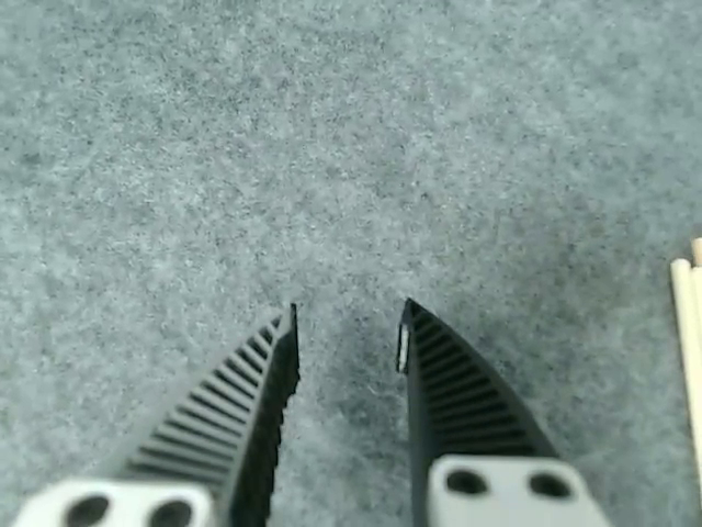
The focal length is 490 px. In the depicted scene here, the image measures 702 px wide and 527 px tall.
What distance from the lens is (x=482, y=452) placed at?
81mm

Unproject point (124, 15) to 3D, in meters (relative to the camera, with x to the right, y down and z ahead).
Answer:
(-0.080, -0.089, 0.177)

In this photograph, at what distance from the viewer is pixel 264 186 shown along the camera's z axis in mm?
170

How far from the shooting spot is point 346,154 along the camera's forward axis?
0.173 metres

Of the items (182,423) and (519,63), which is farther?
(519,63)

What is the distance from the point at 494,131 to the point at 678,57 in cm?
8.0

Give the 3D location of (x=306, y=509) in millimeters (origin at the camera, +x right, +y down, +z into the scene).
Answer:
(-13, 76, 154)

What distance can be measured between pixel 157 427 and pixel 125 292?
0.277 feet

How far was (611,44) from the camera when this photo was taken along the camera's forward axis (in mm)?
186

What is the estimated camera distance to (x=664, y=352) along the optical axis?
16.8cm

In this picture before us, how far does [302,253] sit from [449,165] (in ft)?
0.197

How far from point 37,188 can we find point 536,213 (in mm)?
170

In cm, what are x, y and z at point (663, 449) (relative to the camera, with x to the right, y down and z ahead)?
(10.3, 6.0, 16.3)

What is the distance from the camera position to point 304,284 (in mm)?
165

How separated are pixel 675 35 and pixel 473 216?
110 mm

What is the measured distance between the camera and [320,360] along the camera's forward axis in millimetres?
161

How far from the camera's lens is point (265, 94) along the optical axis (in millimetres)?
175

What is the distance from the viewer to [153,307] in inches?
6.36

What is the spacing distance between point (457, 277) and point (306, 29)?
10.4 cm

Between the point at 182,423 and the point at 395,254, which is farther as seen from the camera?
the point at 395,254
